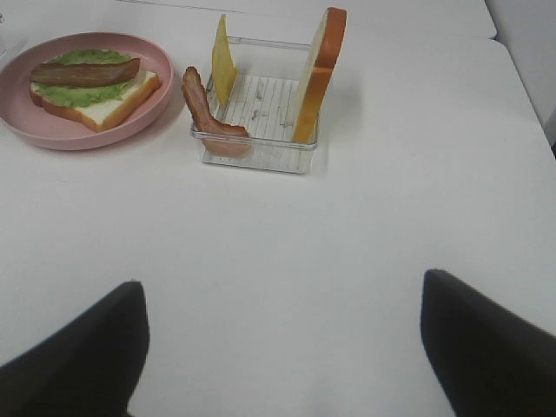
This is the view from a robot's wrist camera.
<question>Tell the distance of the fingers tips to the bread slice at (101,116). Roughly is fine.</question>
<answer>43 cm</answer>
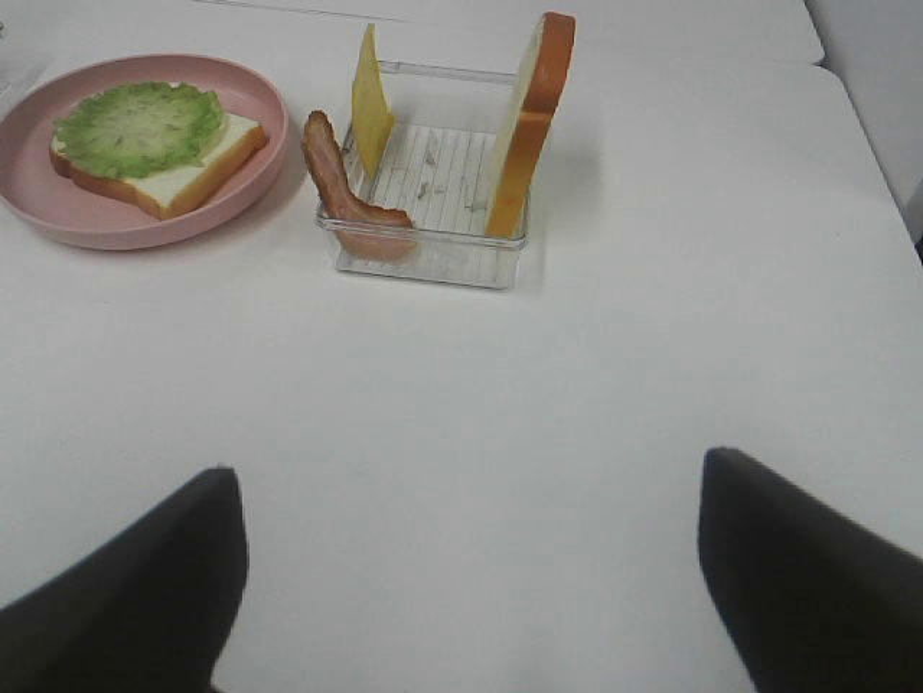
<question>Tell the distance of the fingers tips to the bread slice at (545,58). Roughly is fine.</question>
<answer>35 cm</answer>
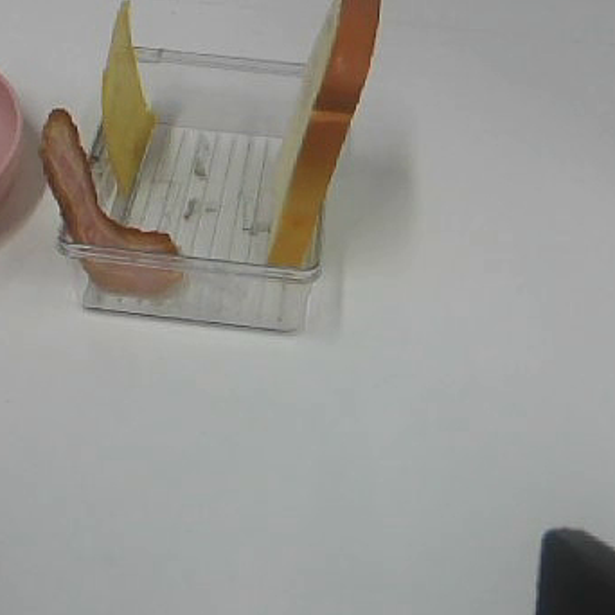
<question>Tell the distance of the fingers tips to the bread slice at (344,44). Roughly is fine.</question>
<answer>35 cm</answer>
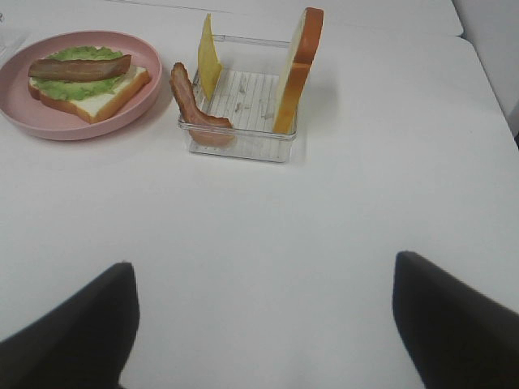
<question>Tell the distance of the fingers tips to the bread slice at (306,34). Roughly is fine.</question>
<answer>35 cm</answer>
